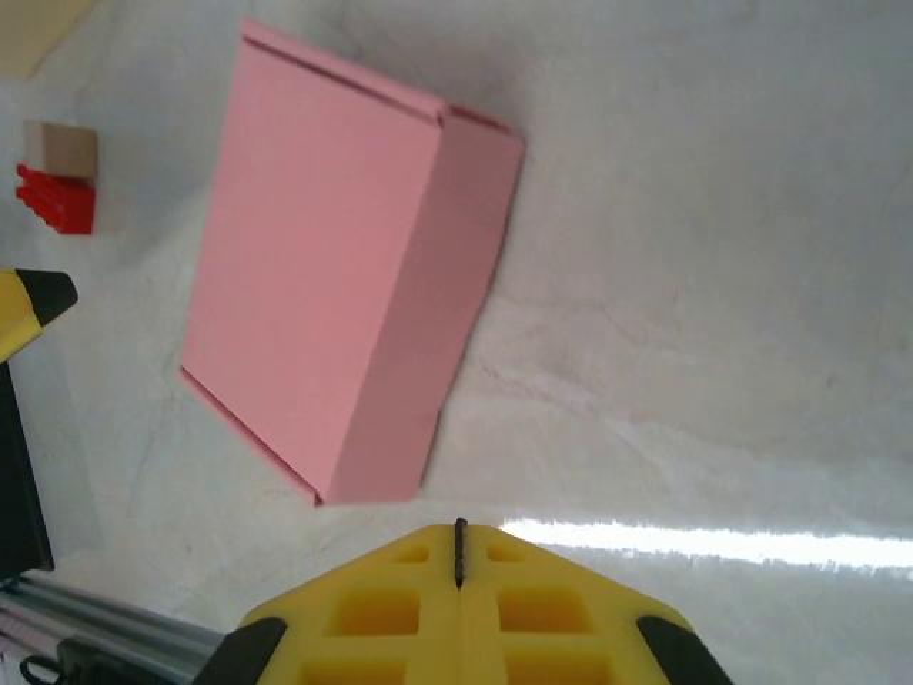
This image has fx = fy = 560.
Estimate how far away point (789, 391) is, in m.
0.15
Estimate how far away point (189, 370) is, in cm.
25.2
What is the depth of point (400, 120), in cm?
16.8
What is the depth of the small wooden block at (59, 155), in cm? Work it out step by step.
Actual size ≈ 3.2 cm
Endpoints: (56, 176), (64, 125)
Size in pixels = √((64 - 56)² + (176 - 125)²) = 52 px
Distance from the camera = focal length · actual size / size in pixels = 560 · 3.2 / 52 = 34.5 cm
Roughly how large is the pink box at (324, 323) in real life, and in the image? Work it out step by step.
Actual size ≈ 14.8 cm
Endpoints: (287, 473), (386, 78)
Size in pixels = √((386 - 287)² + (473 - 78)²) = 407 px
